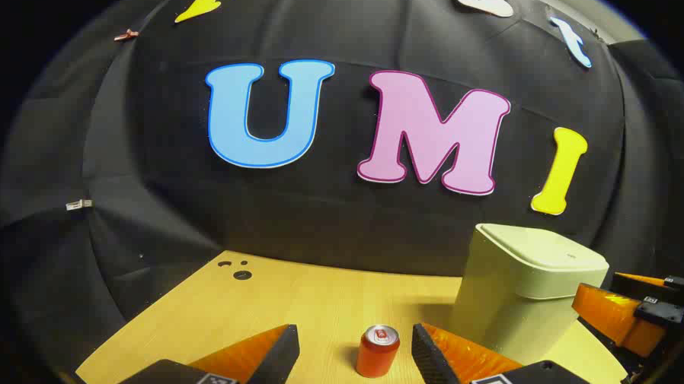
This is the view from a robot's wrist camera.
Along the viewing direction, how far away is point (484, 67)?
47.1 cm

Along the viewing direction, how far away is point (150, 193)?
62.4 cm

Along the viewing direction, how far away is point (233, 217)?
65.7 cm

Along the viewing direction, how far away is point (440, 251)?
61.9 cm

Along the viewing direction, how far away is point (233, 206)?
64.5 cm

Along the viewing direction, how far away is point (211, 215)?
66.0 cm

